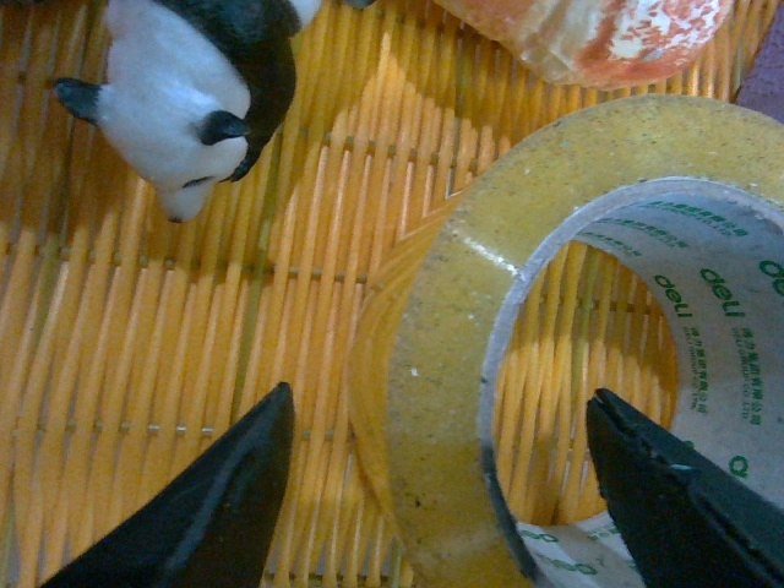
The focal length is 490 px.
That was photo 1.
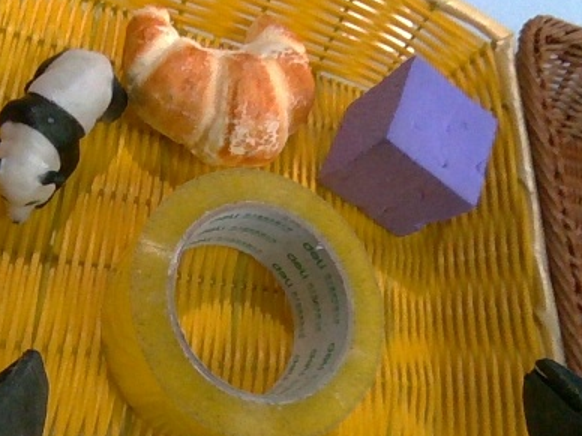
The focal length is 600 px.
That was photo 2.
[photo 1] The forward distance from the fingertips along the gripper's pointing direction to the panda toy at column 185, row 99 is 1 cm.
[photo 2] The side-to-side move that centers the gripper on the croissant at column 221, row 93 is 1 cm to the left.
